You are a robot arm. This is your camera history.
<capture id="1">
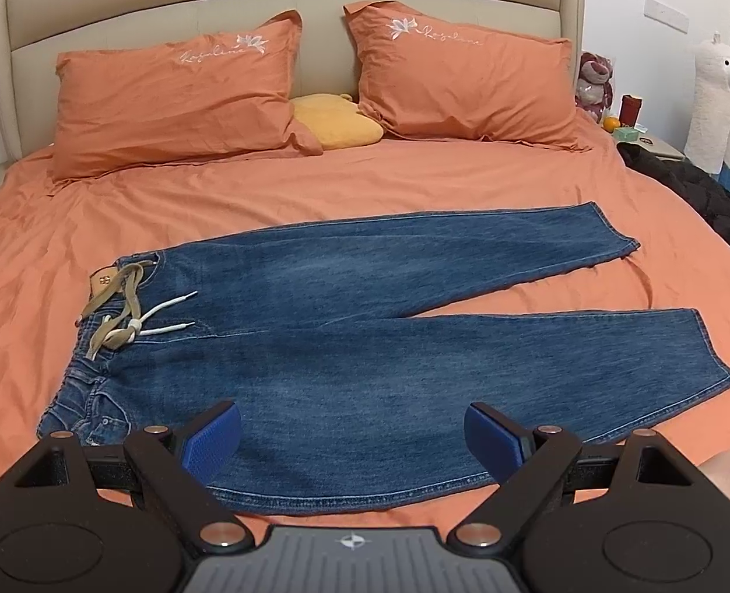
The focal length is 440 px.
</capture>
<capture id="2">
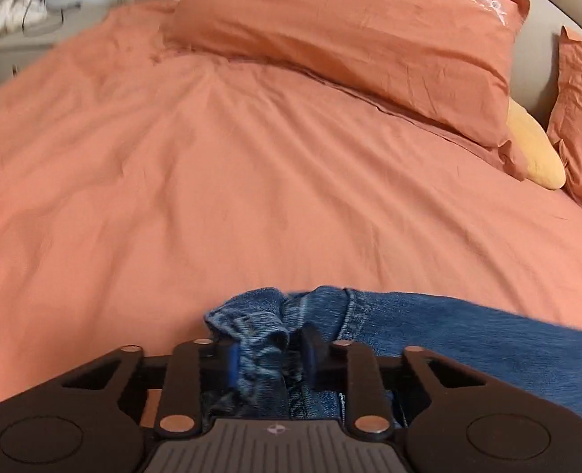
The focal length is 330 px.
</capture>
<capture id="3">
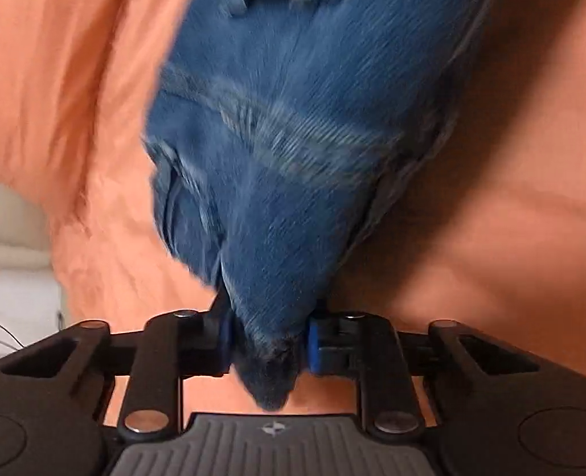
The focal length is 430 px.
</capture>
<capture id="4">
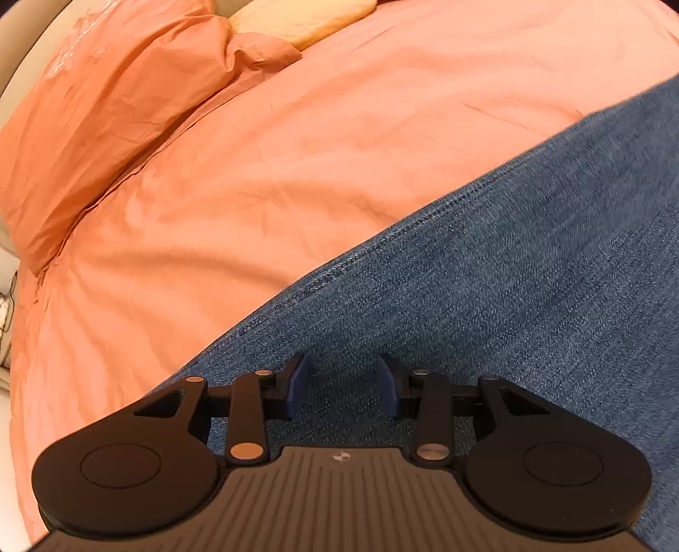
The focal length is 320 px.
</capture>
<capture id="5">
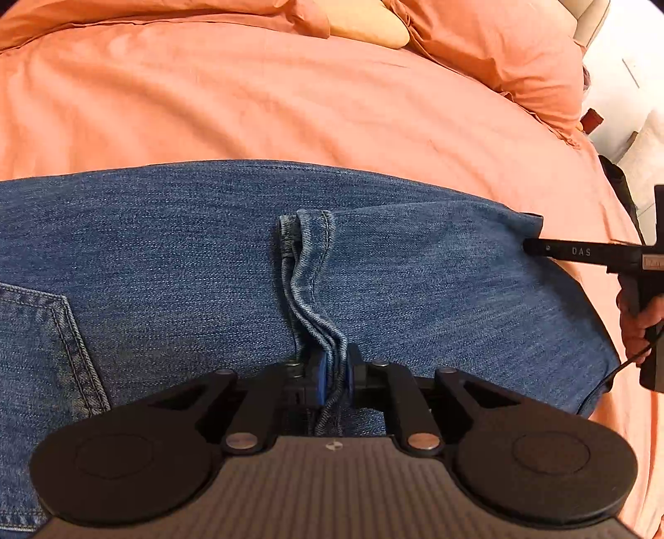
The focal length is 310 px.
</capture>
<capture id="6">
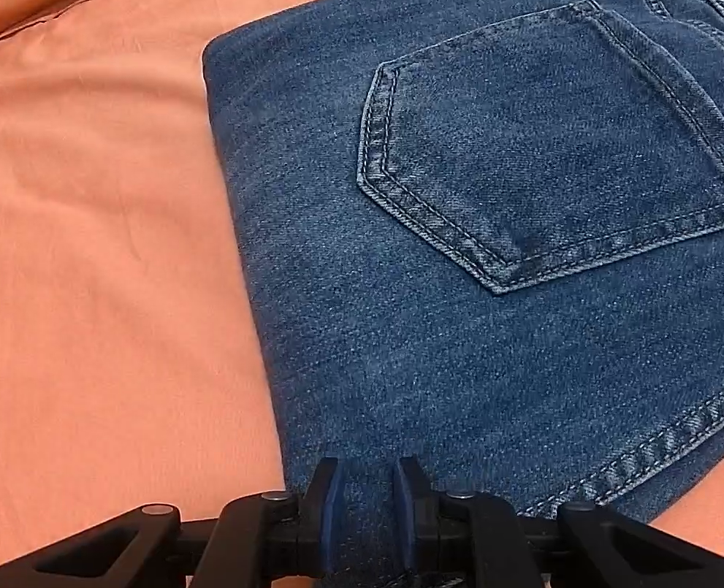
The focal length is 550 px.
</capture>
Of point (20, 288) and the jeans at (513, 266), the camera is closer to the jeans at (513, 266).
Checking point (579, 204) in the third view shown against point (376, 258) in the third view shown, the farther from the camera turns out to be point (376, 258) in the third view shown.
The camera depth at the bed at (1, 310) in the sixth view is 24.1 cm.
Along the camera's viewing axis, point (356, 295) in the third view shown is 17.8 cm out.
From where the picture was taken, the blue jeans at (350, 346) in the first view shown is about 54.5 cm away.
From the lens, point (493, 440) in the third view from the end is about 6.4 cm away.
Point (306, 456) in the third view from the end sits 6.3 cm from the camera.
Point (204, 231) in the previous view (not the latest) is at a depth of 14.2 cm.
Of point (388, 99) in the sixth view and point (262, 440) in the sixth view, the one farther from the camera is point (388, 99) in the sixth view.
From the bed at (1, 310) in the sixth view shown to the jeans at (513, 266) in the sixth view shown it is 24.3 cm.
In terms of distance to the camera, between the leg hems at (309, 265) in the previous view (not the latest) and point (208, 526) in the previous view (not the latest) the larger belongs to the leg hems at (309, 265) in the previous view (not the latest).
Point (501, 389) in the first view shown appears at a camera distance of 52.9 cm.
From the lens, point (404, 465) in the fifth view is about 5.6 cm away.
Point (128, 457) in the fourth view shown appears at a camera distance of 5.3 cm.
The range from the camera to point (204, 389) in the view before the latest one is 8.8 cm.
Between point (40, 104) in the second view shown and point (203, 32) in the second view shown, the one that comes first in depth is point (40, 104) in the second view shown.
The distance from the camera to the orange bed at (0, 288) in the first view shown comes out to 58.0 cm.
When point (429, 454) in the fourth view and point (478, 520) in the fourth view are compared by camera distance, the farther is point (429, 454) in the fourth view.
